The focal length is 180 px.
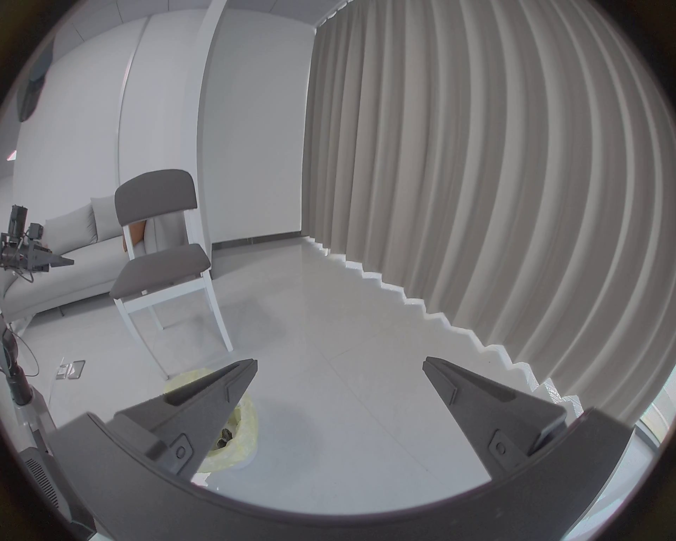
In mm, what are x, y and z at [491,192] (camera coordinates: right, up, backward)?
(746, 378, -685)

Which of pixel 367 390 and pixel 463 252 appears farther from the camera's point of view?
pixel 463 252

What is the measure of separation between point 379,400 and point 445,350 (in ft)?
1.632

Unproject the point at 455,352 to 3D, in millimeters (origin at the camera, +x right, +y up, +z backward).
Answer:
(651, -450, -854)

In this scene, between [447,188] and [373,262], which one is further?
[373,262]

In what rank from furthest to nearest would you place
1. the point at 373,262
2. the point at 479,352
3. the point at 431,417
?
the point at 373,262, the point at 479,352, the point at 431,417

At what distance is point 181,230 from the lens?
742mm

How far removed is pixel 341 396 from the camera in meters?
0.661

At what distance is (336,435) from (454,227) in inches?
42.56

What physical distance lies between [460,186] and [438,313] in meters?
0.798

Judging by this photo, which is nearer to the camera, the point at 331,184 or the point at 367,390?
the point at 367,390

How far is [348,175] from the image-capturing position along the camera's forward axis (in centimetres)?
151.4

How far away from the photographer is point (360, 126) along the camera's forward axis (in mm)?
1176

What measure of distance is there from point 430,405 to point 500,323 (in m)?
0.554

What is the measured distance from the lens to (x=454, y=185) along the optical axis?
82.9cm

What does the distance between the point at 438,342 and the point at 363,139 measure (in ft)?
4.922

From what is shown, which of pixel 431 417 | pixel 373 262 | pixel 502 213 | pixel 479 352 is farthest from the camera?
pixel 373 262

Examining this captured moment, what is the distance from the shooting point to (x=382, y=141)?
107.8 cm

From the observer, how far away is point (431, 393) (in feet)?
2.071

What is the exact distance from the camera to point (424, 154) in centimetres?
94.7

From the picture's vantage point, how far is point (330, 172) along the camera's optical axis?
163.1cm

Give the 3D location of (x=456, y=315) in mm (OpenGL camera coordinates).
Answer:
(694, -265, -943)

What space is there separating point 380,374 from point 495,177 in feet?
3.583
